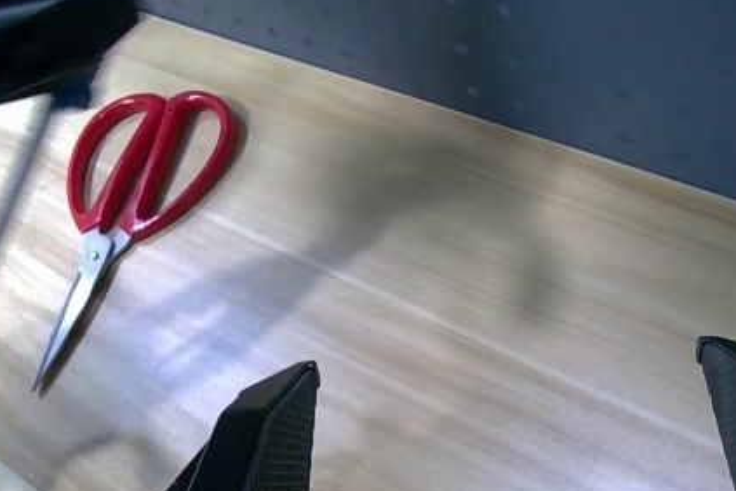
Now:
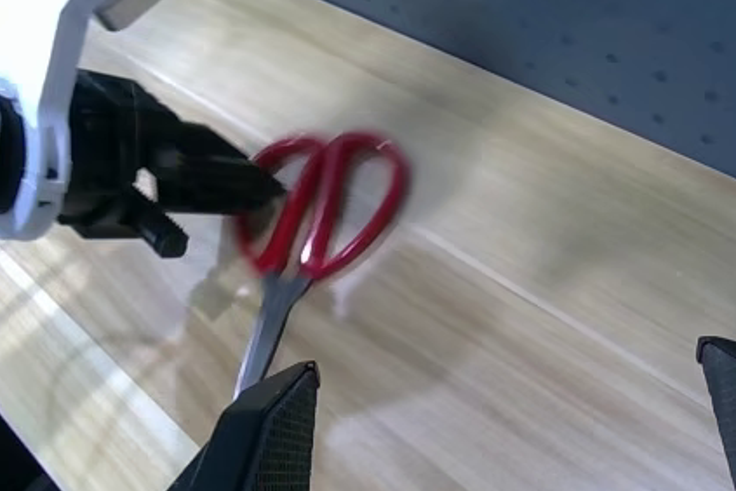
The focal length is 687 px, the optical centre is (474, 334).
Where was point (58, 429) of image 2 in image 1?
out of view
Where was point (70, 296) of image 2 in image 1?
out of view
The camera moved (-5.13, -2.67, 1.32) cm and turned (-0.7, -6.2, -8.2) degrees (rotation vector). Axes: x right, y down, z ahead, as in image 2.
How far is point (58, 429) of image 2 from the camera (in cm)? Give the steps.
Match in image 1: out of view, so can't triangulate
Depth by eye ~ 30.5 cm
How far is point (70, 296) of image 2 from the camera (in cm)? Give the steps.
Match in image 1: out of view, so can't triangulate
Depth by eye ~ 33.9 cm
